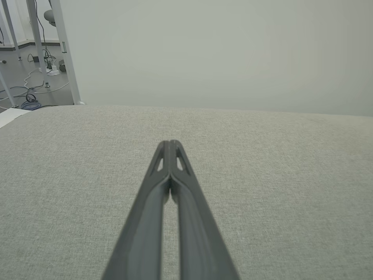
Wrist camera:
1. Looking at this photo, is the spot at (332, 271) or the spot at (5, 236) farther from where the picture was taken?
spot at (332, 271)
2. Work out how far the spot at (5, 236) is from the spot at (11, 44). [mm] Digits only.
3017
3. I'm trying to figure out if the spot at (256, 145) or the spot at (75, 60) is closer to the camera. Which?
spot at (256, 145)
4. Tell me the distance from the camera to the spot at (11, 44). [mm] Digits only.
2008
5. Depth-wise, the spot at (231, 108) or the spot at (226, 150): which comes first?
spot at (226, 150)
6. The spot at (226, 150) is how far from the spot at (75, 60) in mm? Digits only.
587
